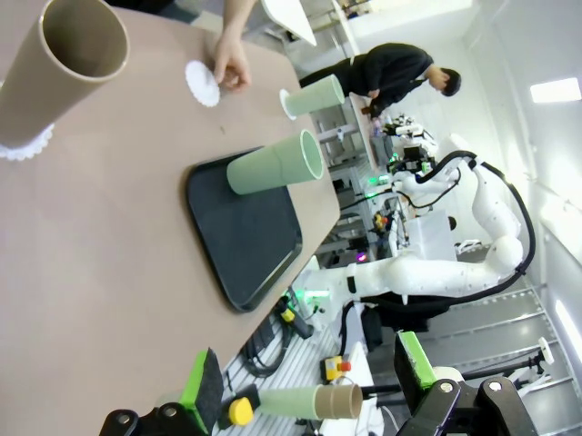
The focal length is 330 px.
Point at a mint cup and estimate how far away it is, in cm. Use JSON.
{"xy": [292, 161], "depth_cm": 52.5}
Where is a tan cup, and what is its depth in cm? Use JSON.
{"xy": [74, 50], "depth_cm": 22.3}
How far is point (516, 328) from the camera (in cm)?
317.6
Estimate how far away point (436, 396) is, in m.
0.08
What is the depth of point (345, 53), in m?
3.43
